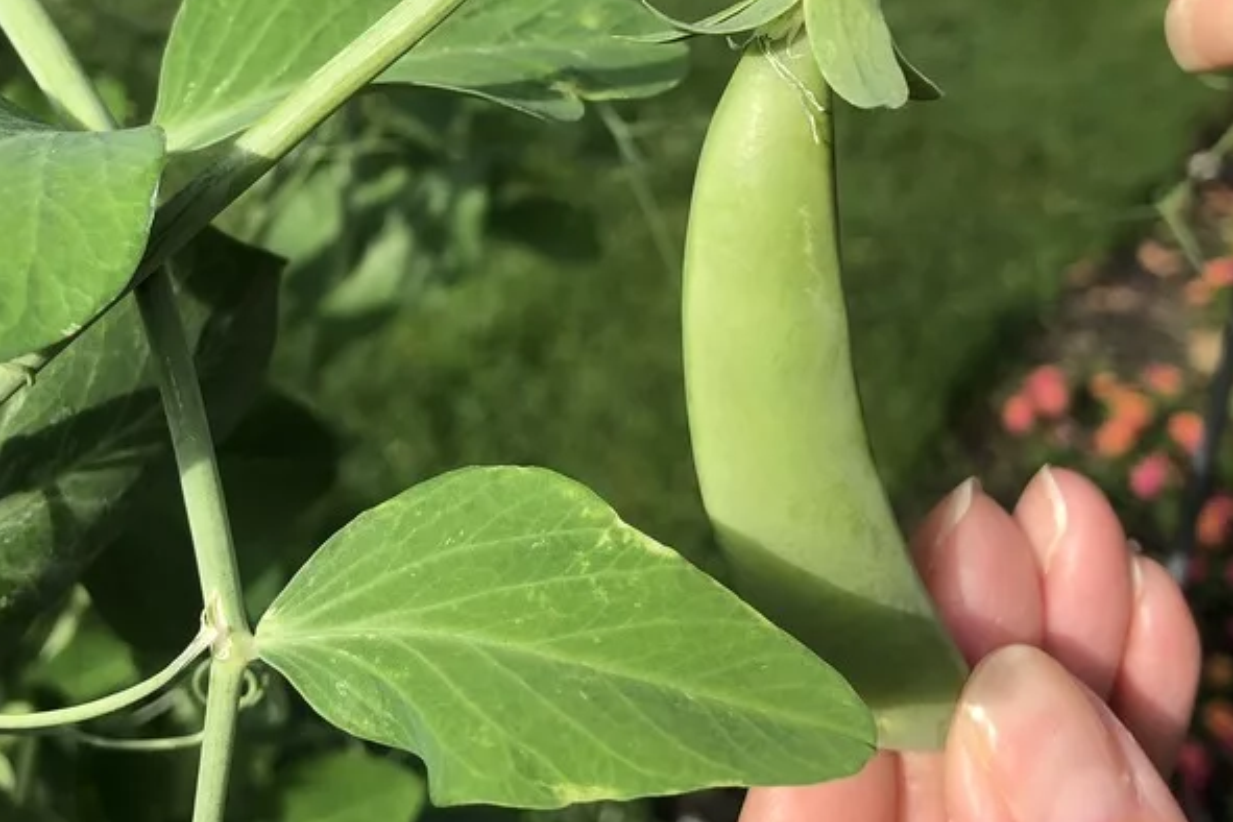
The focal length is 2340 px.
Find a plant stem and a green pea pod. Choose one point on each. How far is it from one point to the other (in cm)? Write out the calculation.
Plant stem: at (51, 49), depth ≈ 20.2 cm
Green pea pod: at (798, 405), depth ≈ 22.4 cm
Offset in the image plane ≈ 7.4 cm
Depth offset = 22.4 - 20.2 = 2.2 cm
Total distance = √(offset in the image plane² + depth offset²) = √(7.4² + 2.2²) = 7.7 cm
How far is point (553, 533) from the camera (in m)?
0.190
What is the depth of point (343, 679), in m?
0.190
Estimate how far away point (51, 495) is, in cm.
22.9
